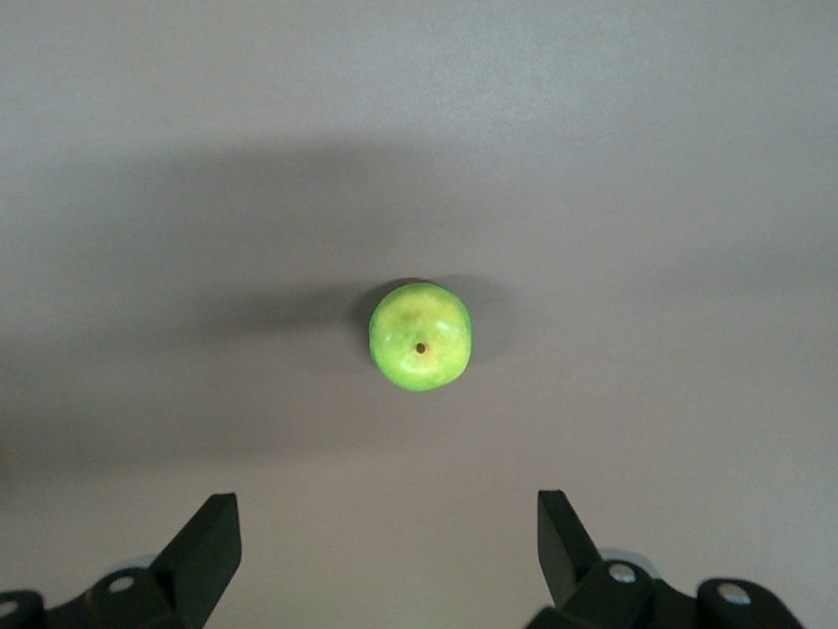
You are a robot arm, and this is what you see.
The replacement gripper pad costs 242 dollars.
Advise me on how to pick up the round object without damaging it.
Close the gripper gently around its sides, using only enough force to keep it from slipping or bruising.
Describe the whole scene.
A single round green fruit that looks like an apple sits on a plain, pale grey surface. Two black gripper fingers reach in from the bottom corners, and soft shadows spread across the surface, mostly to the left.
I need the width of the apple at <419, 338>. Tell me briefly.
That'd be about 77 mm.
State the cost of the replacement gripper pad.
The replacement gripper pad costs 242 dollars.
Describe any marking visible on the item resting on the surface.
It has a small dark brown spot a little below its centre.
